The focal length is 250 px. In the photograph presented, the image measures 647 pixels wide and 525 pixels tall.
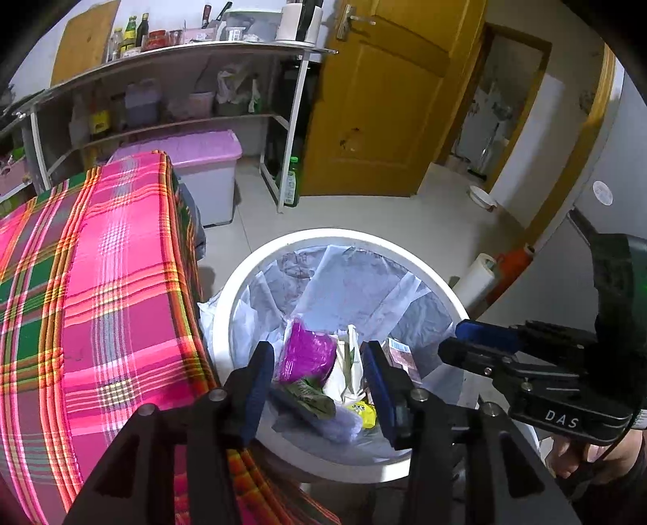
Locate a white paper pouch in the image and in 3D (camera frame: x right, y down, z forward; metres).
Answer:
[344, 371], at (0.026, 0.096, 0.255)

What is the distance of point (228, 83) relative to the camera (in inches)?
27.77

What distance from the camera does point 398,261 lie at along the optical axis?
0.915 ft

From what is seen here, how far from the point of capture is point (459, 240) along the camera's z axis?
130.6cm

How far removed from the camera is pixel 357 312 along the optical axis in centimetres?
32.1

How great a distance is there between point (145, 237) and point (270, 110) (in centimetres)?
108.2

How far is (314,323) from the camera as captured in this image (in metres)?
0.331

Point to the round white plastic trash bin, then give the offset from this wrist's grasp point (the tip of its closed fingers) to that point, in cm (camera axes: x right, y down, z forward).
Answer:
(227, 324), offset (-6.8, -0.4, 4.1)

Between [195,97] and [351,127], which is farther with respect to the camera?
[351,127]

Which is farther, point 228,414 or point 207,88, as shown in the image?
point 207,88

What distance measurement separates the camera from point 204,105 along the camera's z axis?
77.1cm

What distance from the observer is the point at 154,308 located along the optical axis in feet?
0.453

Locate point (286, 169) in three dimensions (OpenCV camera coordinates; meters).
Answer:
(-0.139, -0.452, 0.913)

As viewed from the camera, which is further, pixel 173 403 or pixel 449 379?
pixel 449 379

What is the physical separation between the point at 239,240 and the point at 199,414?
92.2 cm

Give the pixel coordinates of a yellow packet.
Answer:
(362, 414)

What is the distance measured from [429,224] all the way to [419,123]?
1.940 ft

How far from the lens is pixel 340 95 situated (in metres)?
0.835

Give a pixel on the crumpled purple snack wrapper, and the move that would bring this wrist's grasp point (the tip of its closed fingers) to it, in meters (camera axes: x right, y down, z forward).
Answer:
[307,355], offset (-0.013, 0.042, 0.123)

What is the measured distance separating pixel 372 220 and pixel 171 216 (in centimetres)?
110.0

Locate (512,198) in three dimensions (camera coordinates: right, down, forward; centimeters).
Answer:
(181.6, -79.2, 174.1)
